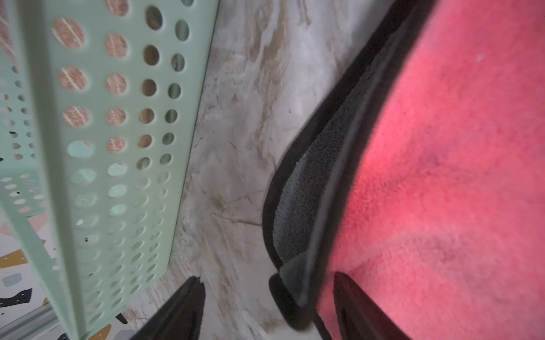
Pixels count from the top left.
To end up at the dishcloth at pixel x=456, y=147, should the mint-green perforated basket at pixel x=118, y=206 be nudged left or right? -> right
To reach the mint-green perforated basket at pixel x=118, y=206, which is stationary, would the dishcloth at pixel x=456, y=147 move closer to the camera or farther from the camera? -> farther
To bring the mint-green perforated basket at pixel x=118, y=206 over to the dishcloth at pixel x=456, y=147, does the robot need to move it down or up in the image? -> up
